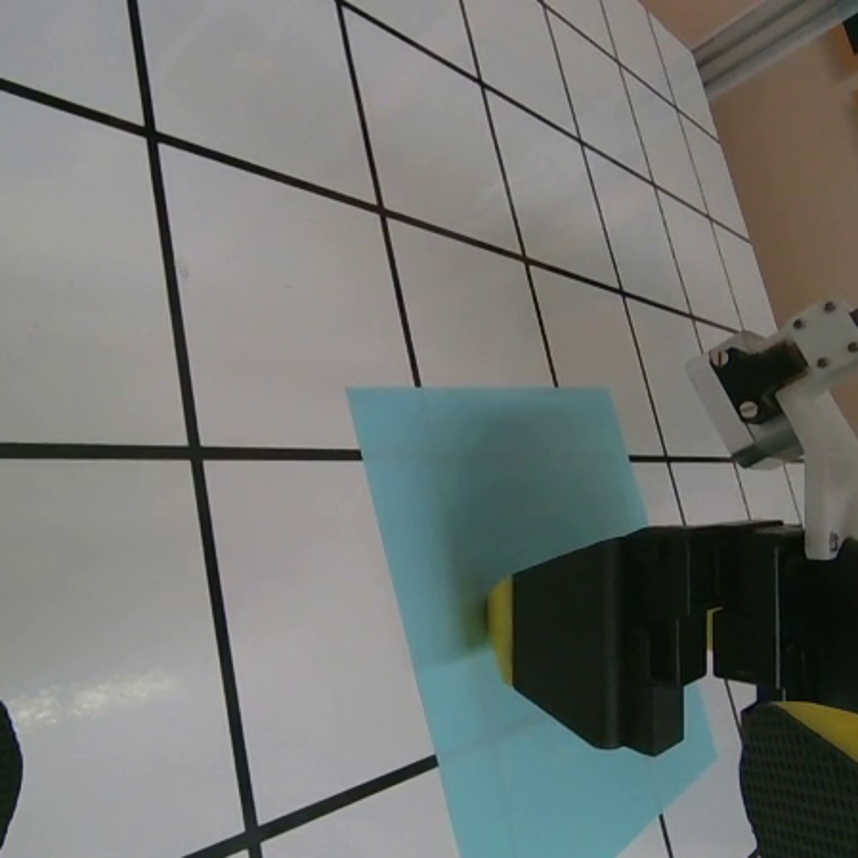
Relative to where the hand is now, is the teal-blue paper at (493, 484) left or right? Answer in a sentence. The side of the gripper that the teal-blue paper at (493, 484) is on is the right.
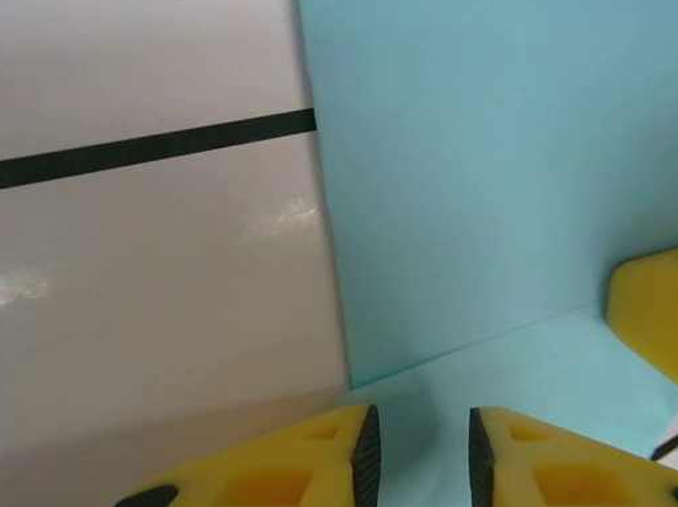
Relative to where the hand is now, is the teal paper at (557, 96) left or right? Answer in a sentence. The side of the gripper that the teal paper at (557, 96) is on is the right.
